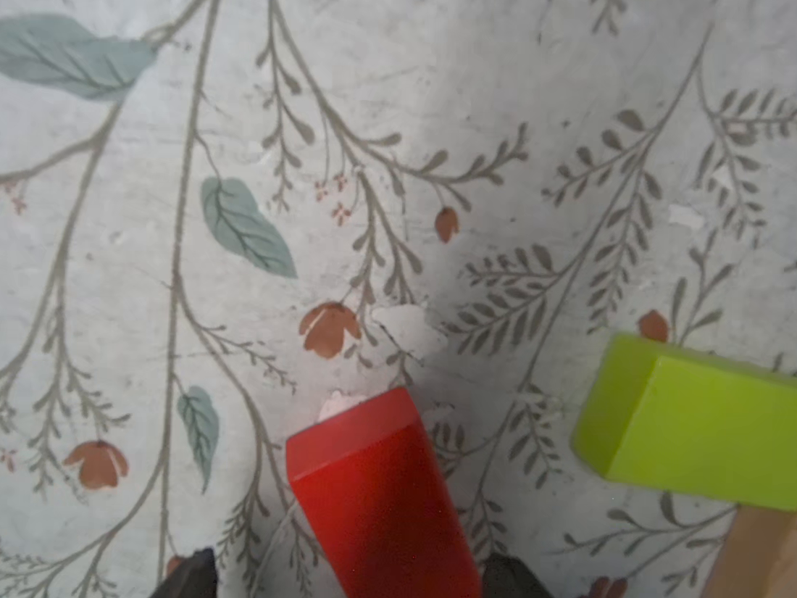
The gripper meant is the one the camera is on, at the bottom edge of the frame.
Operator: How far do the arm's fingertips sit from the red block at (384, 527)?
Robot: 1.2cm.
